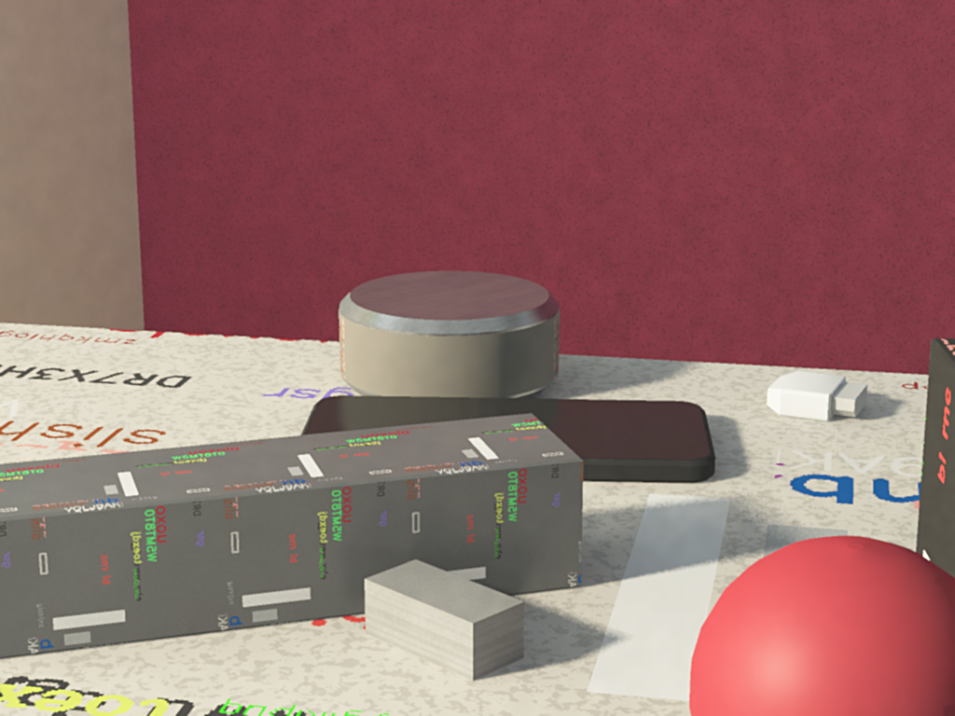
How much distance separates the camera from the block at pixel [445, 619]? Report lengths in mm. Looks like 479 mm.
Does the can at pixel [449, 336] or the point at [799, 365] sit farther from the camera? That's the point at [799, 365].
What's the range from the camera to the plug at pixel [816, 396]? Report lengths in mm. Its depth is about 677 mm.
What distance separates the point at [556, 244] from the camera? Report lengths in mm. Close to 3291 mm.
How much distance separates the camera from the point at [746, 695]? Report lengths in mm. Looks like 374 mm.
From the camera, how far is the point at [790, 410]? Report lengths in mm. Close to 683 mm.
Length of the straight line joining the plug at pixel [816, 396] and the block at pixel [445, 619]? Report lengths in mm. Around 244 mm, point to point.
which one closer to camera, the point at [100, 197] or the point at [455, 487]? The point at [455, 487] is the nearer one.
